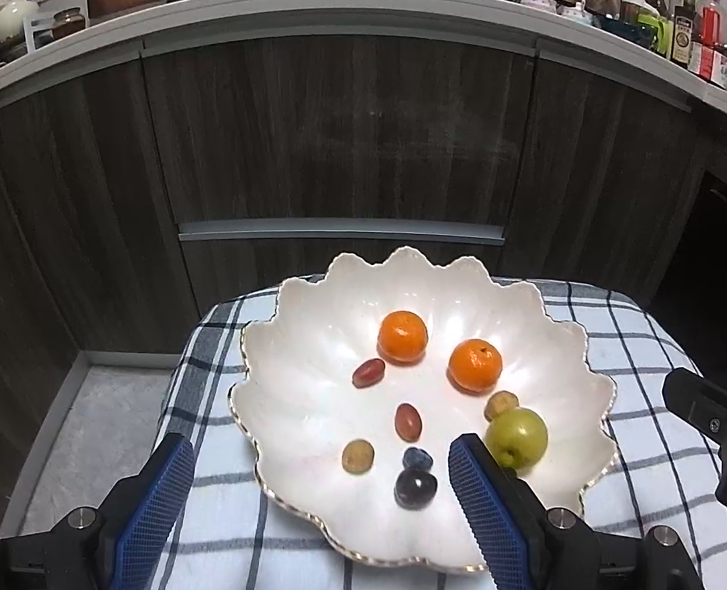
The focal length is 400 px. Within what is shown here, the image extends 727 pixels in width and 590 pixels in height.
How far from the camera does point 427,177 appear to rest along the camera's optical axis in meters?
0.623

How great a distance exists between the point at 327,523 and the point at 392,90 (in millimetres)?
549

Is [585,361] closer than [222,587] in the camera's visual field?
No

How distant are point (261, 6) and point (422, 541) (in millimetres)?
610

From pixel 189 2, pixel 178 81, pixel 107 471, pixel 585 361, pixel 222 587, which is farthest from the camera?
pixel 107 471

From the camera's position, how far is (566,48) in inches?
18.53

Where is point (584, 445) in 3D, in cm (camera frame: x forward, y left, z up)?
(24.5, -16.5, -10.4)

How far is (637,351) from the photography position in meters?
0.377

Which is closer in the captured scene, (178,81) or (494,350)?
(494,350)

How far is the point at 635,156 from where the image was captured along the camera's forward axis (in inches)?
22.54

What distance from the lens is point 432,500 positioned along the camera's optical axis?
24.9 centimetres

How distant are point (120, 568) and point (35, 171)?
0.810 metres

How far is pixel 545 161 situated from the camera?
598 mm

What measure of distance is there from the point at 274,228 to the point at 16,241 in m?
0.571

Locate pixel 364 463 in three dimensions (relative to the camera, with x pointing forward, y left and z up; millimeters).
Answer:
(260, -3, -117)

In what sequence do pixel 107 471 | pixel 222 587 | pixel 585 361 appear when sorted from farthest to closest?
pixel 107 471 → pixel 585 361 → pixel 222 587

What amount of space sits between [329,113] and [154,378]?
782 mm

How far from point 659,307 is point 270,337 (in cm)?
83.3

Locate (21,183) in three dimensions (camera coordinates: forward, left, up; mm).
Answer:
(550, 661, 247)

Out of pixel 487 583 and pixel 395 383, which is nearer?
pixel 487 583

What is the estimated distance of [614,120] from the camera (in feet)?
1.763

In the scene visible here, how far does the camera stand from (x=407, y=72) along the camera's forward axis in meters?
0.515

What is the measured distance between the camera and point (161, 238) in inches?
26.27
